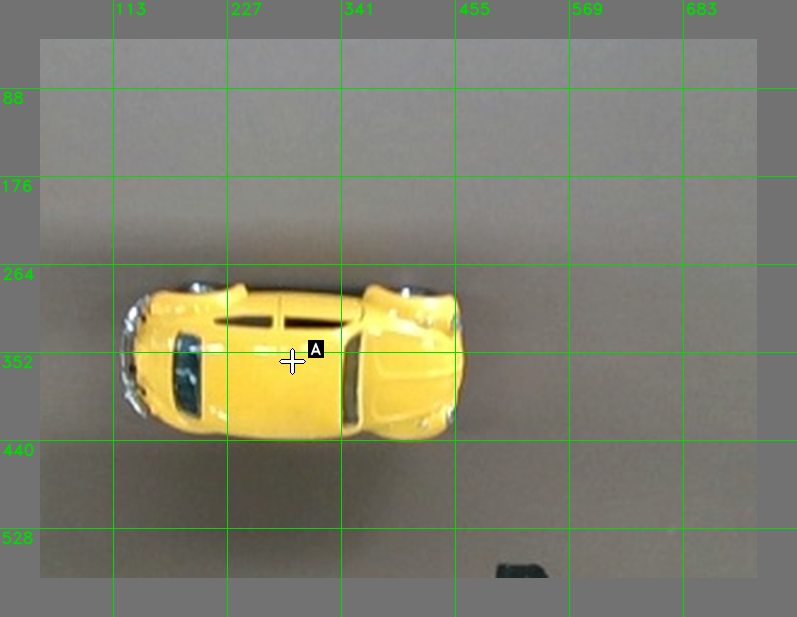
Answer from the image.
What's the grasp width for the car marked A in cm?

My estimate is 4.7cm.

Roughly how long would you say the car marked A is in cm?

10.9cm.

